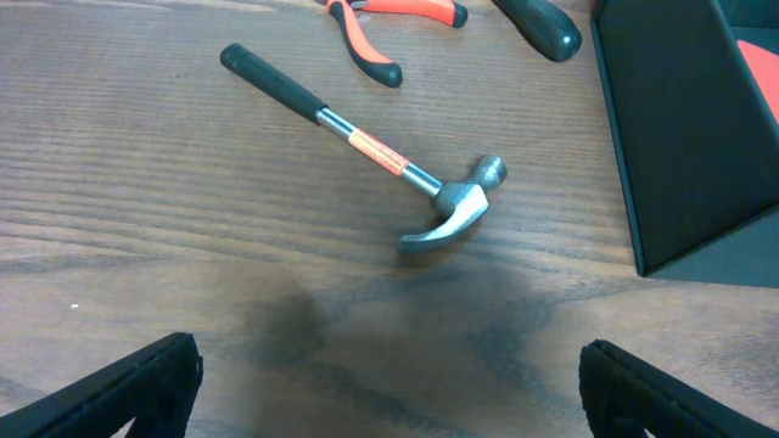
up or down in the picture so the gripper points at the handle at column 241, row 61
A: up B: down
Answer: A
Where is the hammer at column 458, row 198 relative to my fingertips, in my own frame?
A: 0.03 m to the right; 0.00 m up; 0.10 m forward B: 0.03 m to the left; 0.00 m up; 0.10 m forward
Answer: A
How far is the handle at column 241, row 61 in front of your fingers, counting only the direction they point?
A: 0.18 m B: 0.32 m
Answer: A
Relative to where the hand is now, is the handle at column 241, row 61 left or right?
A: left B: right
Answer: A
